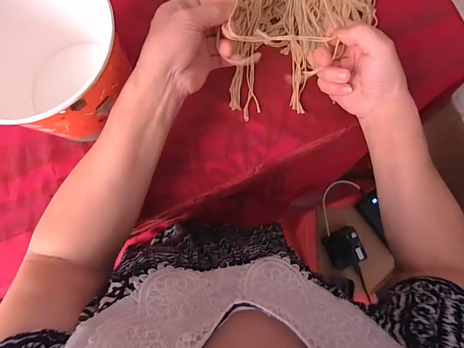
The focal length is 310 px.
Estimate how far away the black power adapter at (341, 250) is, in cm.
67.2
